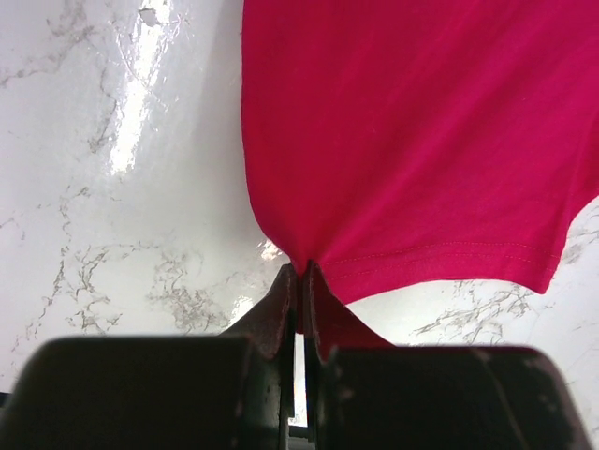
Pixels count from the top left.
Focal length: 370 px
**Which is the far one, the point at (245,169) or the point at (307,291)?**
the point at (245,169)

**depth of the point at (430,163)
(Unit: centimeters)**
15.6 centimeters

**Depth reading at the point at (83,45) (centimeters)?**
11.4 centimeters

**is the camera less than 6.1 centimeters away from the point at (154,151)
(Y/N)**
N

